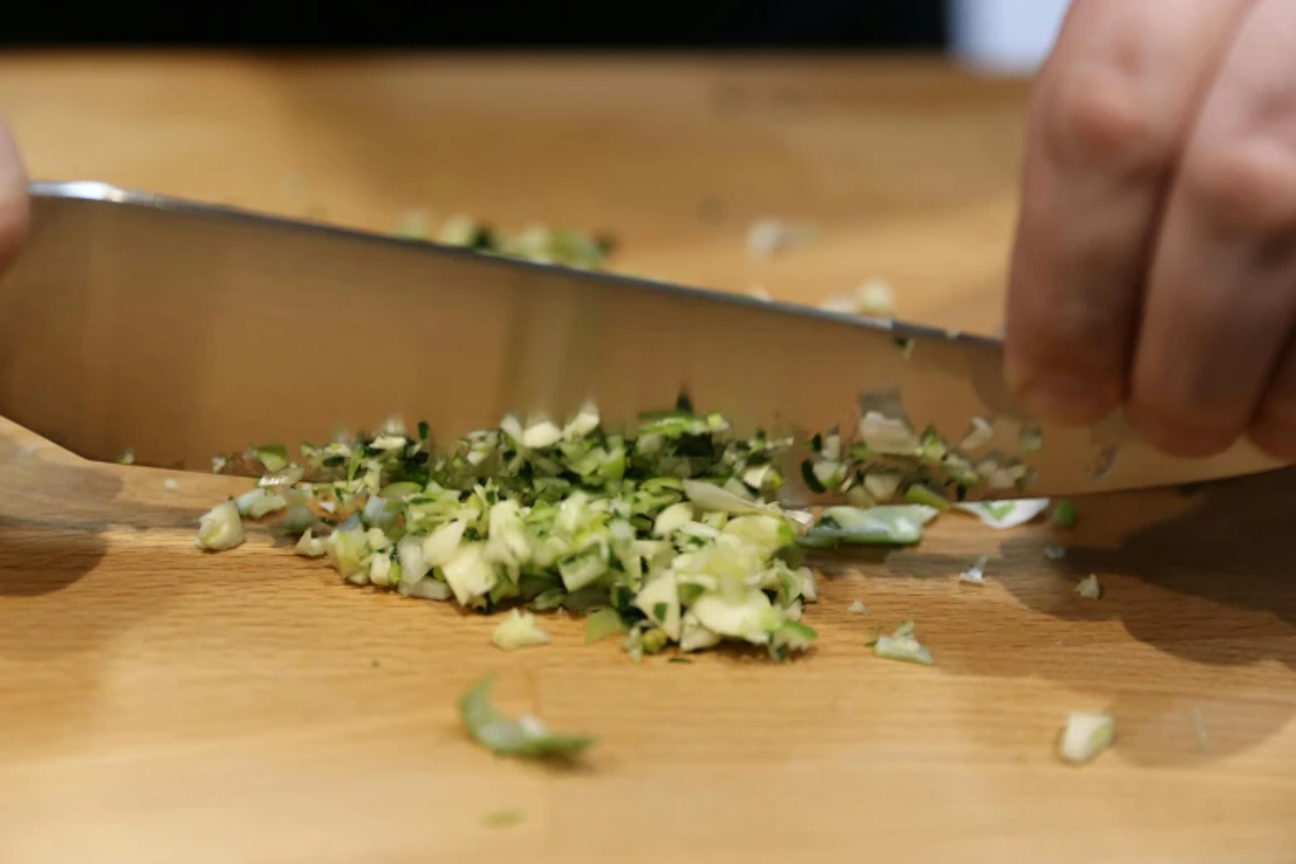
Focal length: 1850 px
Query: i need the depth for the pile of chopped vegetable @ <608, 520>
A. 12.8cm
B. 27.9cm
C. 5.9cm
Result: B.
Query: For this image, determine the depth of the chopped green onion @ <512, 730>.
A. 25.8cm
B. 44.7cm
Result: A.
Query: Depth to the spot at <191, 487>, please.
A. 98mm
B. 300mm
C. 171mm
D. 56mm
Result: B.
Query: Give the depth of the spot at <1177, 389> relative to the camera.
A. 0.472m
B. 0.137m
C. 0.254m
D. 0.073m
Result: C.
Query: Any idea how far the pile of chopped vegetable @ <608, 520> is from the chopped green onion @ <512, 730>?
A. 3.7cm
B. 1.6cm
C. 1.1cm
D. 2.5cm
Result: A.
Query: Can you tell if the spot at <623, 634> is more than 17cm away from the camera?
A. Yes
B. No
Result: A.
